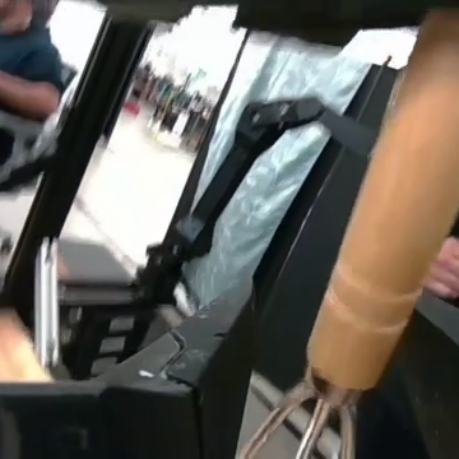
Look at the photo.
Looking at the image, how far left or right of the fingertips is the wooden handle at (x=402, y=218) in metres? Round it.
right: 0.01 m

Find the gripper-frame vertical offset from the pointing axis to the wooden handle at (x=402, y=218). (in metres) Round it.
up: 0.03 m

